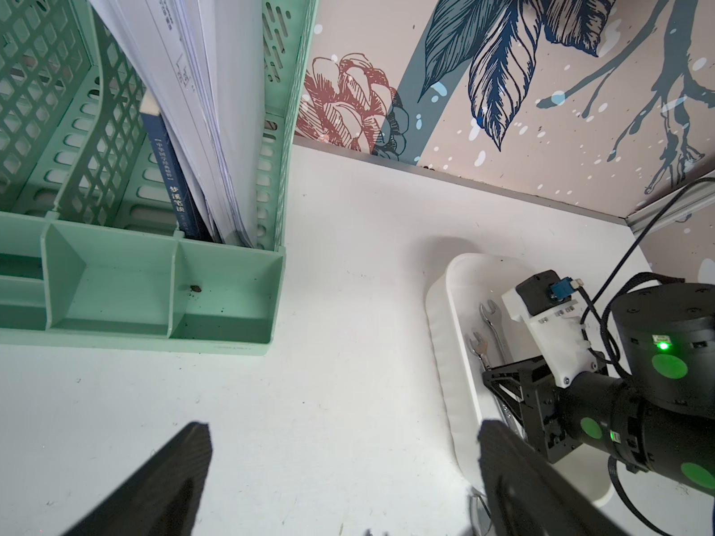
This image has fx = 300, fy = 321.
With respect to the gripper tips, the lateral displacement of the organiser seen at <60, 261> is 21.5 cm to the left.
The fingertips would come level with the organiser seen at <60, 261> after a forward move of 14.0 cm.
